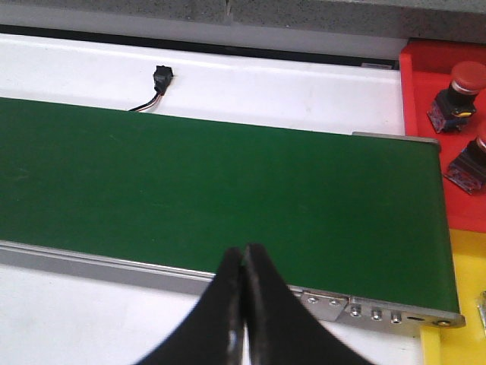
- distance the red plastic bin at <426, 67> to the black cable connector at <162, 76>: 33 centimetres
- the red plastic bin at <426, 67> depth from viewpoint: 47 centimetres
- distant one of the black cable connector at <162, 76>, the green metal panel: the black cable connector
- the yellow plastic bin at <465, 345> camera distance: 31 centimetres
